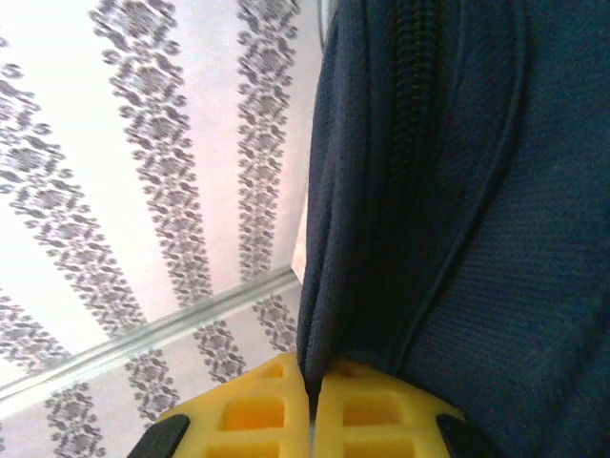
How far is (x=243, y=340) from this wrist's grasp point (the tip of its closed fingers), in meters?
0.718

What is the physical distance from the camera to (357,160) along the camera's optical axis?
0.211ft

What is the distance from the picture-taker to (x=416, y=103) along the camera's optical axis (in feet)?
0.209

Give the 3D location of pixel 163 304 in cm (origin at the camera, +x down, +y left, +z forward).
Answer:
(13.7, 27.0, 71.2)

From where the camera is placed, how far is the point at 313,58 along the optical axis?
450 mm

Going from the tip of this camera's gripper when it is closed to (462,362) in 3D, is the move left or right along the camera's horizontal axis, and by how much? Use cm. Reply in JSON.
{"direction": "right", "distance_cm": 2.7}

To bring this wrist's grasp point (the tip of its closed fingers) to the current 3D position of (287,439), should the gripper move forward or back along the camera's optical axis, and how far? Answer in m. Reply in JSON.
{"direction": "back", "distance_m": 0.036}

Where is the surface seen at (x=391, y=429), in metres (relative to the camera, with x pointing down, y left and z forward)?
(0.032, -0.014, 0.060)

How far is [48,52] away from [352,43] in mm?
355

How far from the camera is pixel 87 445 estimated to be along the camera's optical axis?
0.631 m

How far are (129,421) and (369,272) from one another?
743 mm

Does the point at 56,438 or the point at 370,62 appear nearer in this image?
the point at 370,62

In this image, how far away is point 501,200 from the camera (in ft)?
0.194

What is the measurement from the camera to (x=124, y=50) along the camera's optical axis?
1.115 feet

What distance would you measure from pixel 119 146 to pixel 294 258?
1.438ft

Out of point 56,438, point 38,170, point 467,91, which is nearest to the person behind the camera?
point 467,91

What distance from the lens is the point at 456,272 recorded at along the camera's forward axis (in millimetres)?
66

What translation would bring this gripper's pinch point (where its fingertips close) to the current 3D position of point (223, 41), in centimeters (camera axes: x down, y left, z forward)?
(-23.1, 8.4, 28.7)

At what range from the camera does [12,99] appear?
32.4 centimetres

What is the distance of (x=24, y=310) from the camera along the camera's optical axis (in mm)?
531

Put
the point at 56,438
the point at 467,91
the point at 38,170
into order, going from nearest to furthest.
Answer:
1. the point at 467,91
2. the point at 38,170
3. the point at 56,438

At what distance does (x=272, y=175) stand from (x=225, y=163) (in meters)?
0.090

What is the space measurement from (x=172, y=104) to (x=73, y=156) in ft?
0.387

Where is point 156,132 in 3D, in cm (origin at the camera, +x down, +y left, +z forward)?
(-11.4, 16.8, 42.2)

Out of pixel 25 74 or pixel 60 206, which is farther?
pixel 60 206

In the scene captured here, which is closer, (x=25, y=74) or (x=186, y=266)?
(x=25, y=74)

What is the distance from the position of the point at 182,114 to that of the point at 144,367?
52.0 centimetres
